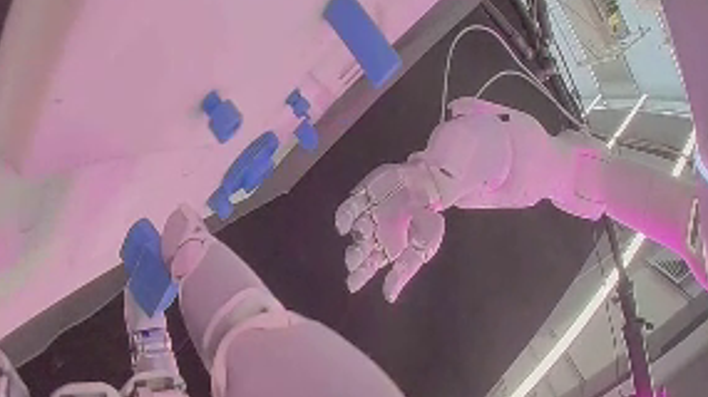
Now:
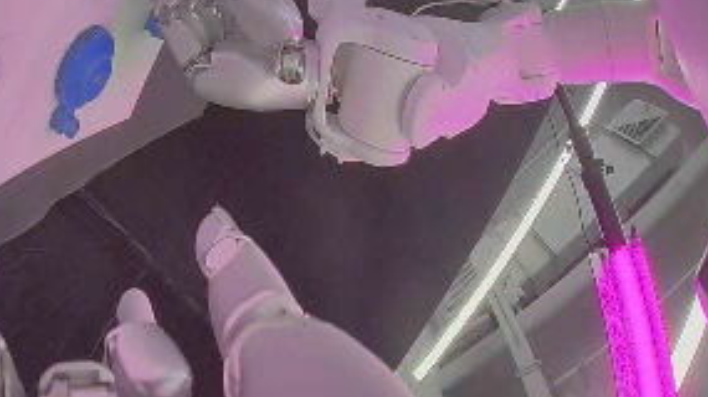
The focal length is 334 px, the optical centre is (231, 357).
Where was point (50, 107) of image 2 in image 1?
[213, 188]
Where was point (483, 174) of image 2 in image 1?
[529, 298]
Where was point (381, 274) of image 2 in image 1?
[422, 374]
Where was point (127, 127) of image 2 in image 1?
[242, 202]
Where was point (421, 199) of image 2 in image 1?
[469, 312]
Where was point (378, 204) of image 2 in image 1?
[430, 309]
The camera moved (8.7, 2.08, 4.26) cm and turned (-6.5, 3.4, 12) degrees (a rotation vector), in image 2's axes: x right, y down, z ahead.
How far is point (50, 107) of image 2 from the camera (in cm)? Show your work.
Same point in image 1: (213, 188)
Lens distortion: too large to triangulate
Depth ≈ 22.1 cm
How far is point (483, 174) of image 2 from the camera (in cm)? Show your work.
Same point in image 1: (529, 298)
Lens distortion: too large to triangulate
Depth ≈ 103.5 cm
